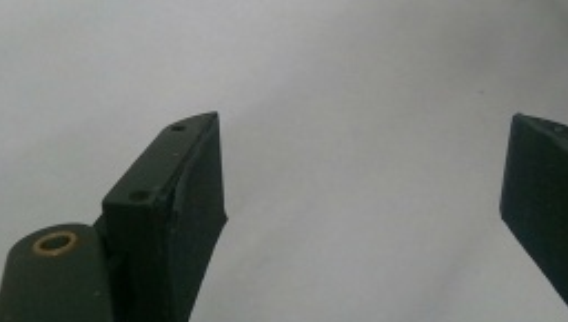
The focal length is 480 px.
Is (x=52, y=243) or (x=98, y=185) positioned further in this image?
(x=98, y=185)

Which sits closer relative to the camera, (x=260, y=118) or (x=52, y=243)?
(x=52, y=243)

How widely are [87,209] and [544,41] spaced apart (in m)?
0.269

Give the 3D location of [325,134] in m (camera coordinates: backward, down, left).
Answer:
(-0.204, -0.011, -0.018)

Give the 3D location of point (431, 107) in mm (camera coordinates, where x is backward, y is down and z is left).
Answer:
(-229, -26, -72)

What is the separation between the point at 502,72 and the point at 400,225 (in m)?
0.122

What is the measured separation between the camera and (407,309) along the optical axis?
0.180 meters

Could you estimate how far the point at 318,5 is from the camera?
0.776ft

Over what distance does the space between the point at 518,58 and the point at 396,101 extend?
0.318 feet

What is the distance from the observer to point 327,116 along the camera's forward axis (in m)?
0.209

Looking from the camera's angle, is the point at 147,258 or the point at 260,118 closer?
the point at 147,258

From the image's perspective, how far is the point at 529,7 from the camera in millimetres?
293

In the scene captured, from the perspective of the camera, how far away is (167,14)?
0.207 meters

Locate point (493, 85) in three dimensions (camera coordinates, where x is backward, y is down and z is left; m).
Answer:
(-0.250, -0.041, -0.113)

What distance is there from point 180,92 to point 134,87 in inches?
0.68

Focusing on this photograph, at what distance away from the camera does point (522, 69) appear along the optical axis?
0.866 feet

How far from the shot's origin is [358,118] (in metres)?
0.213

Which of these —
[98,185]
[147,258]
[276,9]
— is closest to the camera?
[147,258]

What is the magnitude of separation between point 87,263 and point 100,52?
140 mm

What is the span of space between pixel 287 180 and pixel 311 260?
0.032 metres

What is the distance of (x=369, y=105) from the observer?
218 mm

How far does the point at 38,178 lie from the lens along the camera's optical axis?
0.163m

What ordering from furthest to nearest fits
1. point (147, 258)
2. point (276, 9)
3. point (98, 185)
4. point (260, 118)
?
1. point (276, 9)
2. point (260, 118)
3. point (98, 185)
4. point (147, 258)
